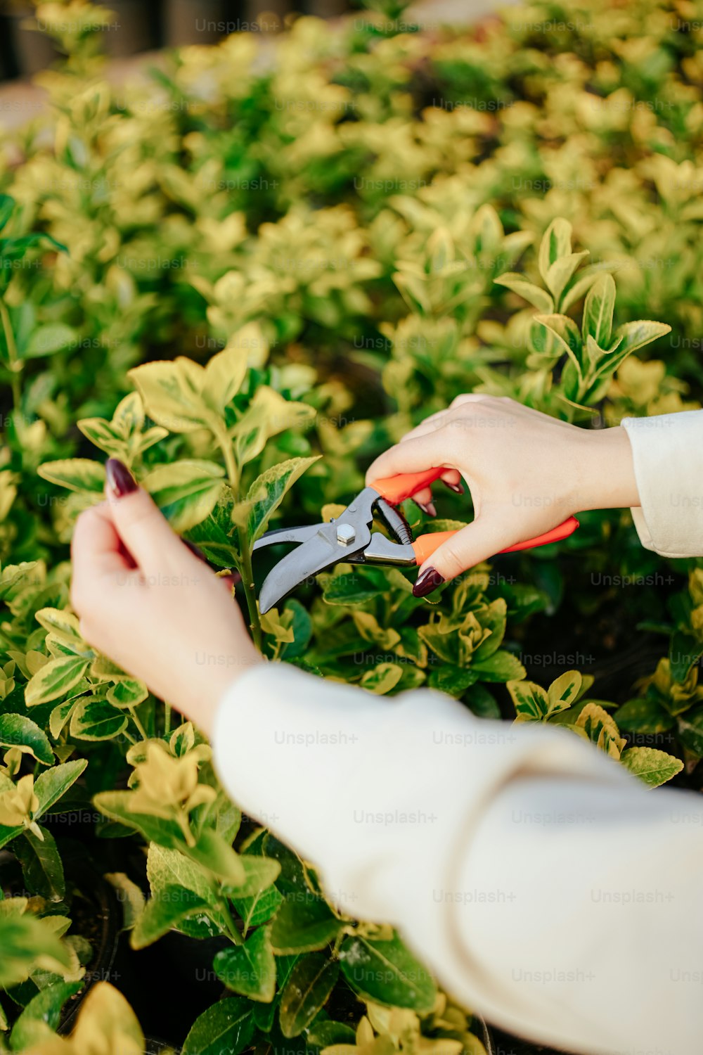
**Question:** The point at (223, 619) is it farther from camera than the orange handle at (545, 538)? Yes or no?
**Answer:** No

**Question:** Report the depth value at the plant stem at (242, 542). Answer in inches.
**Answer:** Around 23.5 in

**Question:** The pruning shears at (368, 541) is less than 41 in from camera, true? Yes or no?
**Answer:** Yes

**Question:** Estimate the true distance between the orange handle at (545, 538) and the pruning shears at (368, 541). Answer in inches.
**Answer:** Around 4.0 in

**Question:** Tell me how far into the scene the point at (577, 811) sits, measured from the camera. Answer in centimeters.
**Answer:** Around 42.4 cm

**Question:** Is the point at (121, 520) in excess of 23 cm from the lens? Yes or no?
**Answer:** Yes

